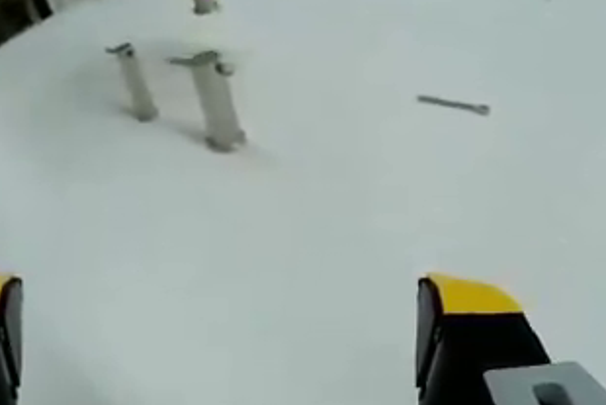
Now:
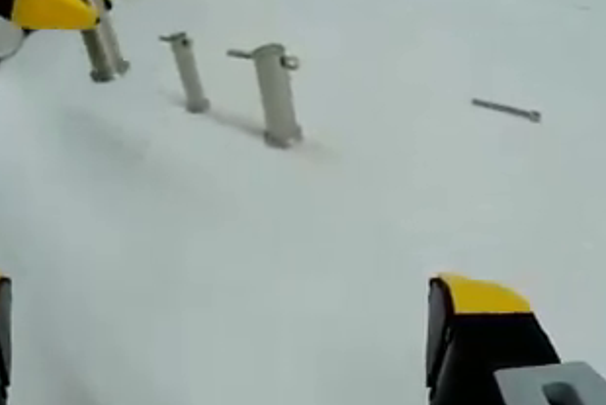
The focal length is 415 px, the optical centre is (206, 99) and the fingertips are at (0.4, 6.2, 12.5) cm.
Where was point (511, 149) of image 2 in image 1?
[460, 145]
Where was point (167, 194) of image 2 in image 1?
[114, 202]
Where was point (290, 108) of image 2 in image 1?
[231, 113]
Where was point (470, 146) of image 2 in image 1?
[417, 144]
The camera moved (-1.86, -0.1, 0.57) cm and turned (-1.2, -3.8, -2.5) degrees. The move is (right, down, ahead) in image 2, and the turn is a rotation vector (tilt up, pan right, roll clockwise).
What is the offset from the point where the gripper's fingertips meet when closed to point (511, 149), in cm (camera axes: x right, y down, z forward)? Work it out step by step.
In image 1: (460, 145)
Lens distortion: too large to triangulate
Estimated depth ~ 20.3 cm
Right of the camera ~ 18.7 cm
Down from the camera ~ 3.1 cm
From the fingertips = (right, down, depth) - fingertips = (18.7, 3.1, 20.3) - (0.4, 6.2, 12.5) = (18.3, -3.1, 7.8) cm
Between the fingers? no
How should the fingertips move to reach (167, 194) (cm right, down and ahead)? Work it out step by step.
In image 1: (114, 202)
Lens distortion: too large to triangulate
Estimated depth ~ 25.1 cm
Right of the camera ~ -2.4 cm
Down from the camera ~ 5.9 cm
From the fingertips = (right, down, depth) - fingertips = (-2.4, 5.9, 25.1) - (0.4, 6.2, 12.5) = (-2.8, -0.3, 12.6) cm
Between the fingers? no
